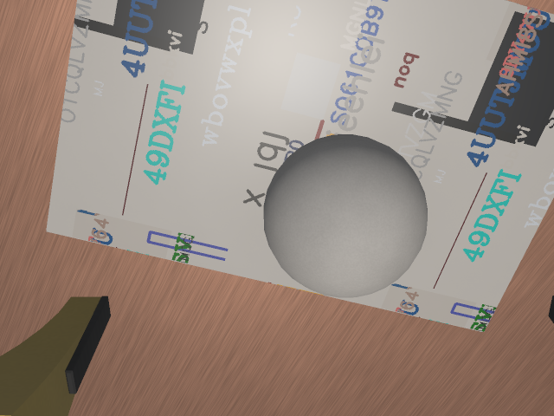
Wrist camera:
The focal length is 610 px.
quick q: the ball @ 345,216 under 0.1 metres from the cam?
Nope.
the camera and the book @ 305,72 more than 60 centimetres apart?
Nope.
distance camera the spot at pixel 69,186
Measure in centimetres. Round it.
30 centimetres.
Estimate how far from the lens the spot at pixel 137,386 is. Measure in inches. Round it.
15 inches.
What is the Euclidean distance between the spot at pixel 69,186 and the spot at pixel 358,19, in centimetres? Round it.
16 centimetres.
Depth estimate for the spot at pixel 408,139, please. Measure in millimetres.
298 millimetres.
